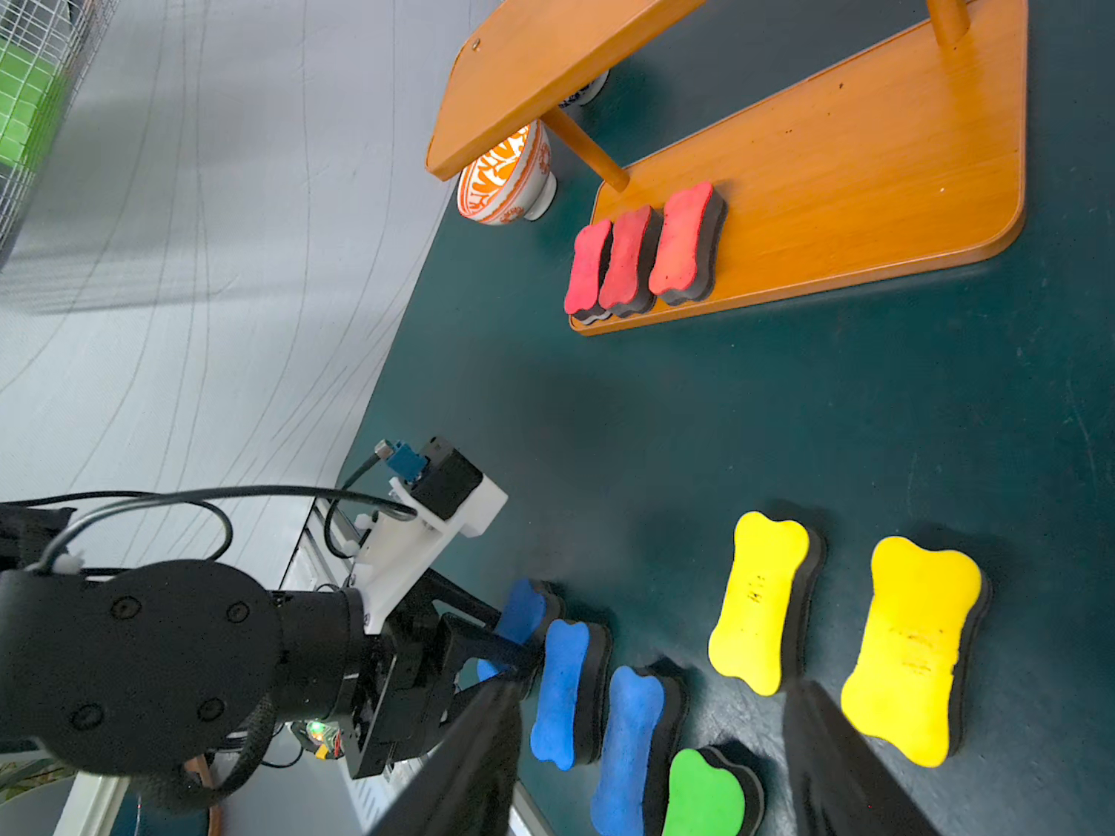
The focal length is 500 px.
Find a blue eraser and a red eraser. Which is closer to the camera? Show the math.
Blue eraser: pixel (645, 696), depth: about 24.6 cm
Red eraser: pixel (590, 245), depth: about 37.1 cm
Compare the depths: 24.6 < 37.1
Closer: blue eraser
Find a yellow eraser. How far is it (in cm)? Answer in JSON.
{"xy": [901, 690], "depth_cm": 18.3}
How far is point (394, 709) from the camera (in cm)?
25.1
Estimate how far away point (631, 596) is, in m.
0.29
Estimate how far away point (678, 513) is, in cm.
29.0
